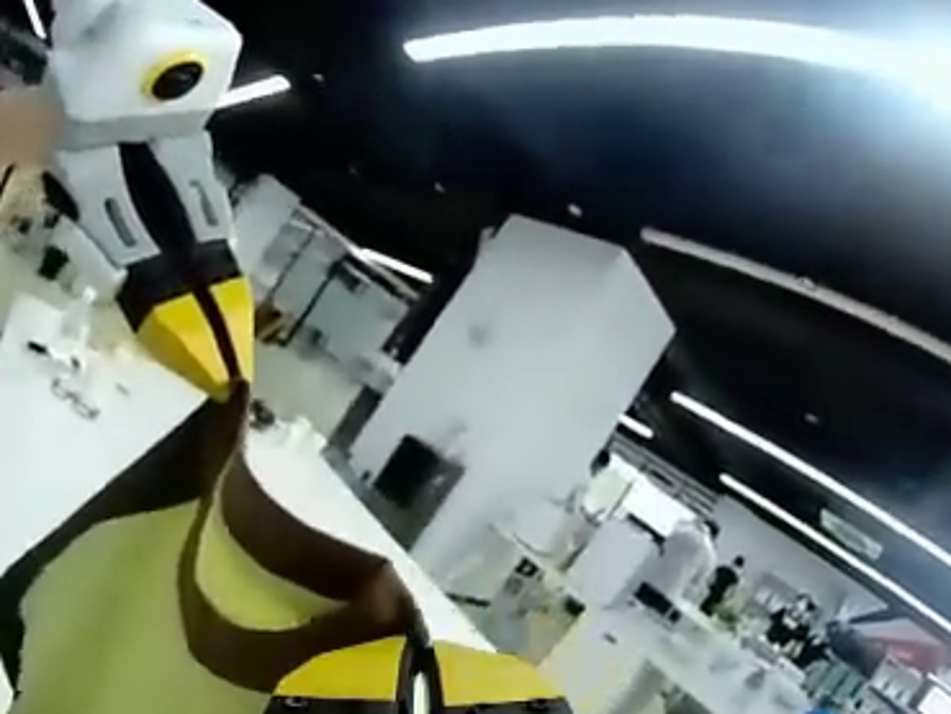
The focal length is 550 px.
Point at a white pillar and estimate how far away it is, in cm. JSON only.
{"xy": [517, 389], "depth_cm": 319.8}
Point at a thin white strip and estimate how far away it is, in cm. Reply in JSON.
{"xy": [790, 461], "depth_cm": 422.9}
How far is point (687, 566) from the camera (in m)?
4.026
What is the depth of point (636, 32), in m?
1.426
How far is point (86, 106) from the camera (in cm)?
15.9
